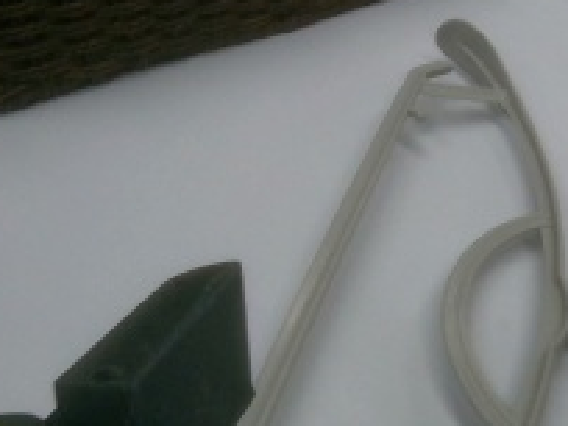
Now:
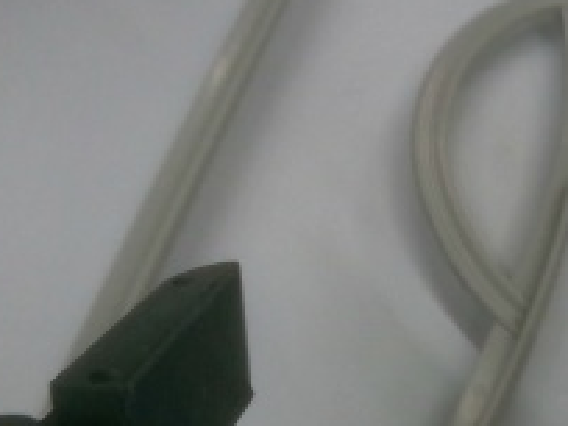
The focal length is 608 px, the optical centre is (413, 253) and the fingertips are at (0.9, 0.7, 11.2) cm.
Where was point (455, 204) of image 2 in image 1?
[471, 362]
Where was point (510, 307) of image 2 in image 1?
out of view
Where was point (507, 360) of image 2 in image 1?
out of view
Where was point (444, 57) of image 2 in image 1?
[463, 259]
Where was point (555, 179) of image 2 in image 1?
[539, 347]
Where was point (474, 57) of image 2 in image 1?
[483, 260]
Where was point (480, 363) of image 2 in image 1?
out of view
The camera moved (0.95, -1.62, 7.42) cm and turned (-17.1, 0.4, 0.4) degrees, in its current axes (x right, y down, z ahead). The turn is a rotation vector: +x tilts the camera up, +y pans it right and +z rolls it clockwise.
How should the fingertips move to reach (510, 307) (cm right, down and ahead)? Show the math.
Same point in image 1: out of view, so can't triangulate
Depth by eye ≈ 14.3 cm
Right of the camera = (x - centre x) × depth / focal length = (510 - 413) × 14.3 / 608 = 2.3 cm
Down from the camera = (y - centre y) × depth / focal length = (307 - 253) × 14.3 / 608 = 1.3 cm
Offset = (right, down, depth) - fingertips = (2.3, 1.3, 14.3) - (0.9, 0.7, 11.2) = (1.4, 0.6, 3.1) cm
Would closing now pinch that exact spot? no
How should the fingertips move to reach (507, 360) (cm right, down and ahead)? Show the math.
Same point in image 1: out of view, so can't triangulate
Depth by eye ≈ 13.8 cm
Right of the camera = (x - centre x) × depth / focal length = (507 - 413) × 13.8 / 608 = 2.1 cm
Down from the camera = (y - centre y) × depth / focal length = (360 - 253) × 13.8 / 608 = 2.4 cm
Offset = (right, down, depth) - fingertips = (2.1, 2.4, 13.8) - (0.9, 0.7, 11.2) = (1.2, 1.7, 2.6) cm
Would closing now pinch that exact spot? no
